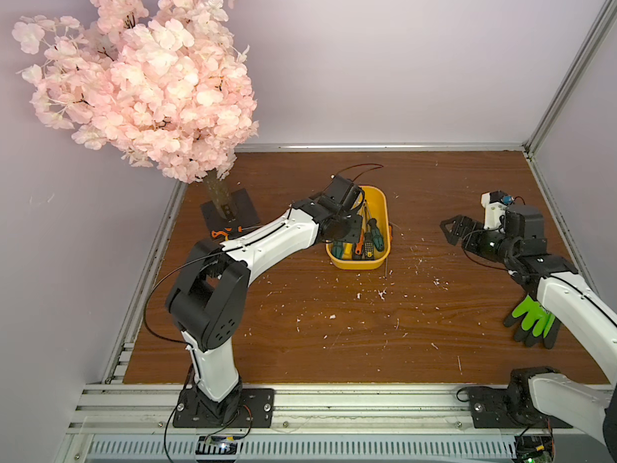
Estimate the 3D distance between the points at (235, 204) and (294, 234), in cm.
53.2
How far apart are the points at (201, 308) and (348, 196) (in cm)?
34.6
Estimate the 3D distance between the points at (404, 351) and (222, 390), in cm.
40.4
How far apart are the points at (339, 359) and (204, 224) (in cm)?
53.4
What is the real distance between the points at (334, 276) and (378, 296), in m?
0.123
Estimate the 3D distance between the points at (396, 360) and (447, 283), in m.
0.234
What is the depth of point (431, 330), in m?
0.854
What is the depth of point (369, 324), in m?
0.861
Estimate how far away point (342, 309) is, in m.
0.885
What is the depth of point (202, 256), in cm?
48.9
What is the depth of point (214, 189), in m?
0.942
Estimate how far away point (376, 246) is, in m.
0.971
